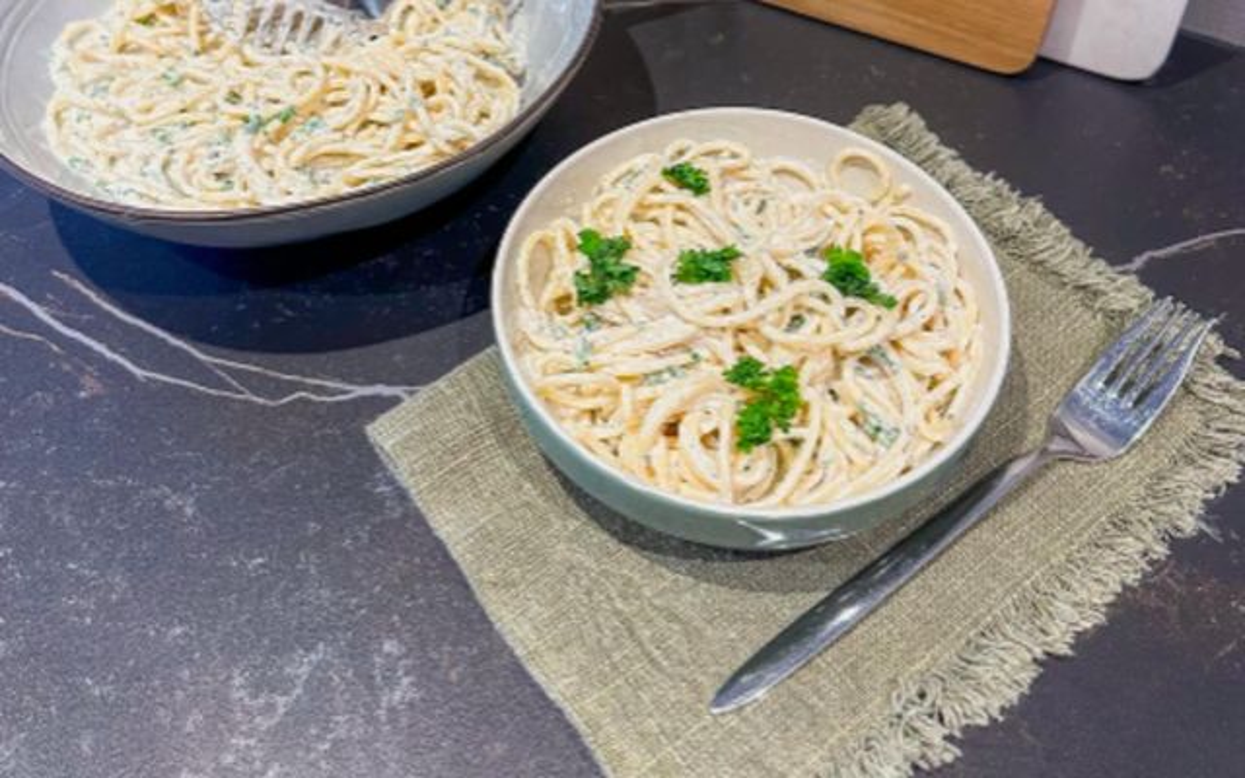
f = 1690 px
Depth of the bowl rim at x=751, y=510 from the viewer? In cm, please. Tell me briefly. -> Around 44.9 cm.
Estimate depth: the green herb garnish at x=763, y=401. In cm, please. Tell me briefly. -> Estimated at 48.0 cm.
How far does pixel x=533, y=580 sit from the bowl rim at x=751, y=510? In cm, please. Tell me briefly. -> Approximately 7.6 cm.
